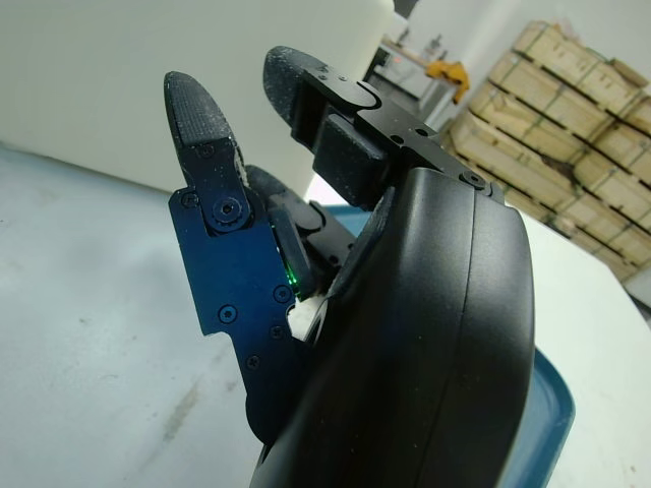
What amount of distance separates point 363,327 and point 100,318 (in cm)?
15.5

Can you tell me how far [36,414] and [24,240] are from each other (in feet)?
0.310

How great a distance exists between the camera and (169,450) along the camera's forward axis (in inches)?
5.14

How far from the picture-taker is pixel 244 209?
0.073 metres

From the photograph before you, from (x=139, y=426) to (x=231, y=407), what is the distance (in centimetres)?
4.0

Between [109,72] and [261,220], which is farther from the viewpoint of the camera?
[109,72]

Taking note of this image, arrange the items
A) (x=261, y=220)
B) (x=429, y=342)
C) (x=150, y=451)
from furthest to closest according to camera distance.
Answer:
(x=150, y=451), (x=261, y=220), (x=429, y=342)

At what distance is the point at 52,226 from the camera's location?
17.6 centimetres

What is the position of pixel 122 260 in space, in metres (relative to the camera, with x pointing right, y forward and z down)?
(-0.114, 0.180, 0.012)

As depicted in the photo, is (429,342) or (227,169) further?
(227,169)

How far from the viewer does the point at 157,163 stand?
0.216m

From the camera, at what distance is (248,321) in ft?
0.232

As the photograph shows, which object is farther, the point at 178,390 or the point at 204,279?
the point at 178,390

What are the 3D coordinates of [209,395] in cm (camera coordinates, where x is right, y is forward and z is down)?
(-5.3, 15.2, 7.7)

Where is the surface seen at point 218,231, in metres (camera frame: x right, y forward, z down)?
(-0.023, 0.072, -0.002)

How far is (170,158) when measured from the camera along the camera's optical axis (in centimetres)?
21.3

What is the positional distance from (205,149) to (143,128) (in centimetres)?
16.0

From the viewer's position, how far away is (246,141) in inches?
8.27

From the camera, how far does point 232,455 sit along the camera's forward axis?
139mm

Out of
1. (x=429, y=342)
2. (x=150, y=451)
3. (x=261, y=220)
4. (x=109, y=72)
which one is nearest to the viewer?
(x=429, y=342)

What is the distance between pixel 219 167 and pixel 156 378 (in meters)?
0.123

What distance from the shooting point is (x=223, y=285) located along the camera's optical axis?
2.80 inches
